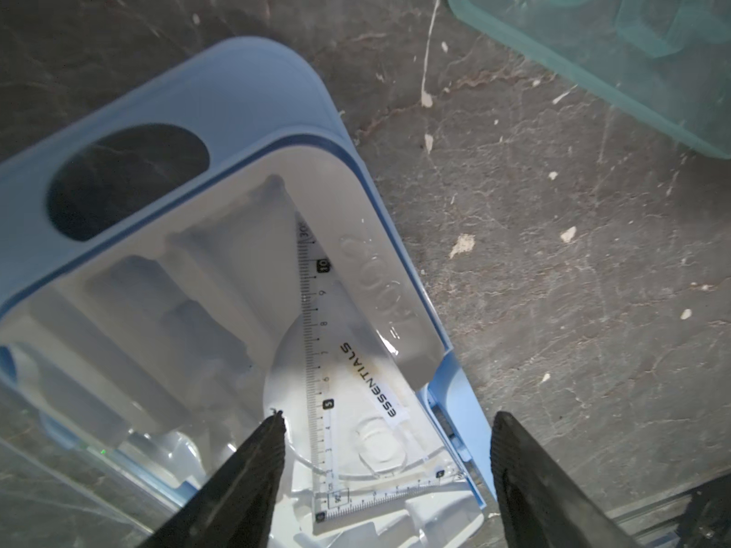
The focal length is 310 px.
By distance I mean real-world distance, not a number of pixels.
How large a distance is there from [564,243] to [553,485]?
0.09 m

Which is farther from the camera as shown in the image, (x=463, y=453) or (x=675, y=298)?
(x=675, y=298)

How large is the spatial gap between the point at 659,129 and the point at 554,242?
0.06 m

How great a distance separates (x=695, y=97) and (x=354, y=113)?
0.476 feet

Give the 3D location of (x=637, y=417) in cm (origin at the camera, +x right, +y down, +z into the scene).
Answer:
(17.5, 8.6, 18.7)

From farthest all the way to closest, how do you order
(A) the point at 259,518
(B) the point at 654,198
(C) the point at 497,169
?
(B) the point at 654,198, (C) the point at 497,169, (A) the point at 259,518

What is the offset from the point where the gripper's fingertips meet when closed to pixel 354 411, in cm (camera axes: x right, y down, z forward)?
(-1.1, -0.3, 1.1)

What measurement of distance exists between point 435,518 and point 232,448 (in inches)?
3.78

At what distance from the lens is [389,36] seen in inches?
3.39

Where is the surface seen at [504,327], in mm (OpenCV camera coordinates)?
(63, 22, 135)

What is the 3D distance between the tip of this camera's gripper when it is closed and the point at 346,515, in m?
0.05

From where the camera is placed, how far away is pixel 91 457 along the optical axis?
11.1 centimetres

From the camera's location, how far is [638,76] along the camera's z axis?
0.350 ft

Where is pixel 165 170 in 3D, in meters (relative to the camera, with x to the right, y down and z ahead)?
(-0.054, -0.027, 0.087)

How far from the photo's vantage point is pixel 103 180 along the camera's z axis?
0.09 m

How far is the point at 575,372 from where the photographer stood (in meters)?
0.16

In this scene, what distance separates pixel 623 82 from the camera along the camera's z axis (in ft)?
0.35

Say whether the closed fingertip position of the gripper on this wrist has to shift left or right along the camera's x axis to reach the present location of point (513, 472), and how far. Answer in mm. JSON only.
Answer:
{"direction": "right", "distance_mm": 31}

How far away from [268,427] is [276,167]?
0.213 ft

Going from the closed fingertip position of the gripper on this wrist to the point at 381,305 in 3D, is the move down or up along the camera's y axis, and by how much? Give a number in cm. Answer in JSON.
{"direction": "up", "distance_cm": 3.8}

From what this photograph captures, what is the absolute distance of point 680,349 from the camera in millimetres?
174

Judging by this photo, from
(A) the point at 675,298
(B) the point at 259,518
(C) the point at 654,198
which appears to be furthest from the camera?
(A) the point at 675,298

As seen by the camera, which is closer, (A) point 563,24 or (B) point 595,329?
(A) point 563,24

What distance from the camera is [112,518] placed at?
4.79 inches

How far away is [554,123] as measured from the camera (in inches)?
4.20

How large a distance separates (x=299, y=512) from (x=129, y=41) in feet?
0.48

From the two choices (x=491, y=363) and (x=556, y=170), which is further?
(x=491, y=363)
